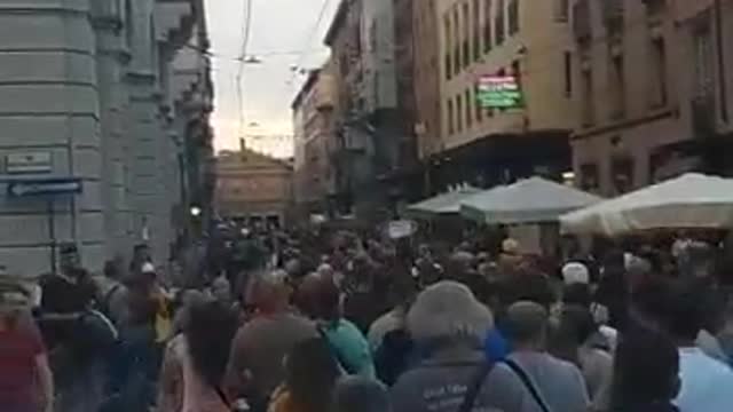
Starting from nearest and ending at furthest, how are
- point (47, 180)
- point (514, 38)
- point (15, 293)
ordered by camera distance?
point (15, 293) < point (47, 180) < point (514, 38)

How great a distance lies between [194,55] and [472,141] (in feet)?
64.6

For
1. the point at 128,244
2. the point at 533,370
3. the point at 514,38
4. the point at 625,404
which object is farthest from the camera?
the point at 514,38

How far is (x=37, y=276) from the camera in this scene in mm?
20750

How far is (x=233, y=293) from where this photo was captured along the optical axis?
18.2 m

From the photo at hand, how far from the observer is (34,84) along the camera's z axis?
21094 mm

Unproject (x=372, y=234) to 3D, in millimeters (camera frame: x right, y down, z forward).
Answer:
(192, 855, 54656)

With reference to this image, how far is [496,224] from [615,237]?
5466 mm

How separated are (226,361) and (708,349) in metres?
2.18

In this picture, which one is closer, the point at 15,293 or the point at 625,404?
the point at 625,404

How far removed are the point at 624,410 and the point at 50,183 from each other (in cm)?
1546

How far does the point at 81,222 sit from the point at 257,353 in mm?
12506

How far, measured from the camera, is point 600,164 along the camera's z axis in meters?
43.3

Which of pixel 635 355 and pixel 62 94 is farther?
pixel 62 94

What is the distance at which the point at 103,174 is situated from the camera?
24469mm

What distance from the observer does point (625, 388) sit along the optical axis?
622 centimetres

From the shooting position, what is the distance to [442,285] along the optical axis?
279 inches

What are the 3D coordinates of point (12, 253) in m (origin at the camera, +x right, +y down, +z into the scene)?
(-4.17, 0.56, 21.11)

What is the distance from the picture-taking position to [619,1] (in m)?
40.2

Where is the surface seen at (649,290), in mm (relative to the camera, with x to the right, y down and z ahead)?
(1161, 345, 7352)

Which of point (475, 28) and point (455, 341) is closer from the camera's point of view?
point (455, 341)

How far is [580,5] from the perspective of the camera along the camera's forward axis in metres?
44.3

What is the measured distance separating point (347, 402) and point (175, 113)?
52384 millimetres
